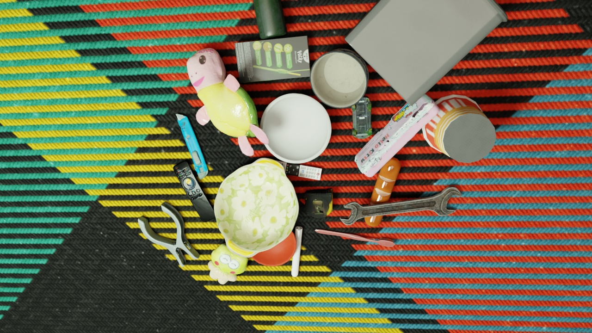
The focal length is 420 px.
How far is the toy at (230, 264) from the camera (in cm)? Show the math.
Opposite edges: (212, 251), (244, 270)
True size ≈ 9.2 cm
Size in pixels = √((244 − 212)² + (270 − 251)²) = 37 px
Depth = focal length × true size ÷ size in pixels = 420 × 9.2 ÷ 37 = 104.4 cm
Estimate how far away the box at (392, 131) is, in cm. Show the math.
Opposite edges: (359, 169), (431, 98)
True size ≈ 20.7 cm
Size in pixels = √((431 − 359)² + (169 − 98)²) = 101 px
Depth = focal length × true size ÷ size in pixels = 420 × 20.7 ÷ 101 = 86.1 cm
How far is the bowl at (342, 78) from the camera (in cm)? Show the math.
Opposite edges: (339, 49), (339, 108)
True size ≈ 11.8 cm
Size in pixels = 108 − 49 = 59 px
Depth = focal length × true size ÷ size in pixels = 420 × 11.8 ÷ 59 = 84.0 cm
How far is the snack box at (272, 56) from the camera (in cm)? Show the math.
Opposite edges: (236, 62), (309, 55)
True size ≈ 14.9 cm
Size in pixels = √((309 − 236)² + (62 − 55)²) = 73 px
Depth = focal length × true size ÷ size in pixels = 420 × 14.9 ÷ 73 = 85.7 cm
